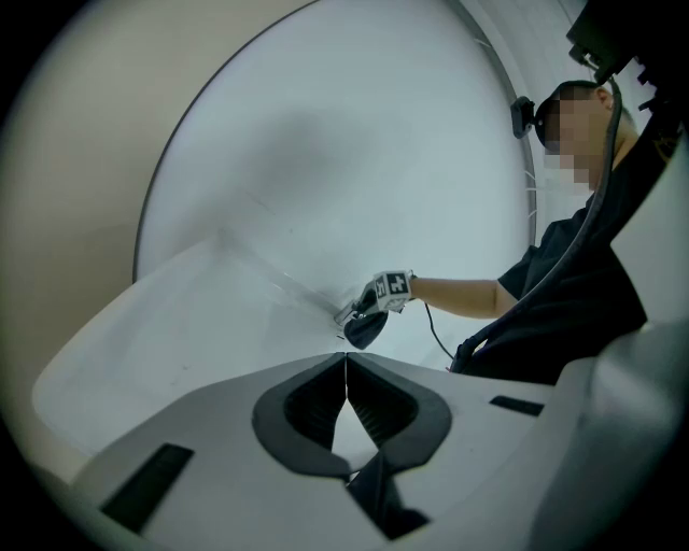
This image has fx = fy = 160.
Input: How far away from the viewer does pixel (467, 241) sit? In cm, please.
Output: It's 81.0 cm away.
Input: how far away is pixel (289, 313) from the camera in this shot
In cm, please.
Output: Approximately 48.5 cm.
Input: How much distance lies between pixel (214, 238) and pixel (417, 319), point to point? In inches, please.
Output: approx 40.0 in
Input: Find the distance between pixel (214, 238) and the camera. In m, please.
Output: Looks like 0.387 m.
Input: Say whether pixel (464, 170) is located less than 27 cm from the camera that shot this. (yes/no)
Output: no
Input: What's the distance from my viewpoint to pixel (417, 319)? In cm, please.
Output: Somewhere near 89.3 cm.
